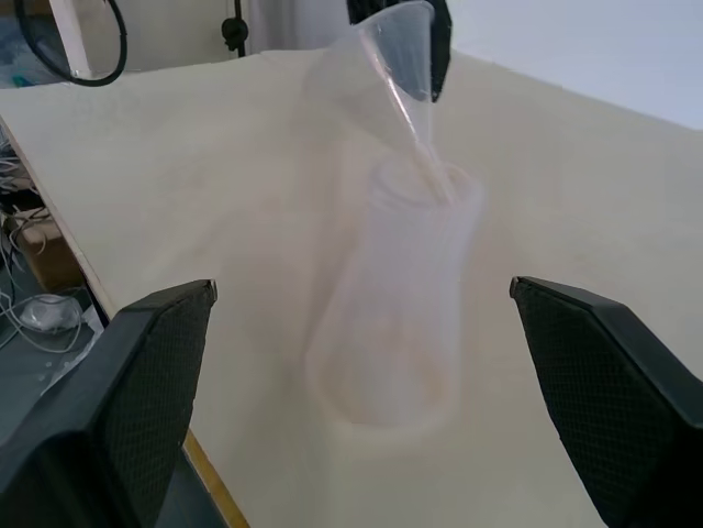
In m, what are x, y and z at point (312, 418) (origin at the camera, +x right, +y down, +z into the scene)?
(-0.016, 0.077, 0.216)

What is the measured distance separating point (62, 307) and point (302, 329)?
1.009 m

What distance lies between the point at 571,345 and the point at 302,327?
7.83 inches

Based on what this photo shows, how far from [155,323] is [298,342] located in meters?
0.187

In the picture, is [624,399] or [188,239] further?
[188,239]

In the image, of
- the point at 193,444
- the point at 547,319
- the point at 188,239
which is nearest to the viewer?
the point at 547,319

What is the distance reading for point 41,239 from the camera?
1.019 m

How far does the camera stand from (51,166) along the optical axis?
423 millimetres

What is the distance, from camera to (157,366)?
0.070 m

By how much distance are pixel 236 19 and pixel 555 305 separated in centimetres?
105.7

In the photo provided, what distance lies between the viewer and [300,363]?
9.52 inches

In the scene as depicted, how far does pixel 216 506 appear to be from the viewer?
7.24 inches

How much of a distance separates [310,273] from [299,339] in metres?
0.061

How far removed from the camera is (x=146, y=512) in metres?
0.065

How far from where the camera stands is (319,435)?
209mm

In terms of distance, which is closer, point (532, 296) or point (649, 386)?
point (649, 386)

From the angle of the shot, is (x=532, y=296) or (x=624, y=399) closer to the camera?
(x=624, y=399)

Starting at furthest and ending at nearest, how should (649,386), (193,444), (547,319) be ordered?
(193,444), (547,319), (649,386)

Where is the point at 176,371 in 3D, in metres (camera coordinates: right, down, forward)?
(-0.030, 0.019, 0.078)

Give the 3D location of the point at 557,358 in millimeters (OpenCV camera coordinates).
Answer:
(40, 18, 82)

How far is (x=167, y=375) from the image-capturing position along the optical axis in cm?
7.4

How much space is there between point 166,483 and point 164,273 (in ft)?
0.840

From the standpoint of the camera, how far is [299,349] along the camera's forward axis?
9.83 inches
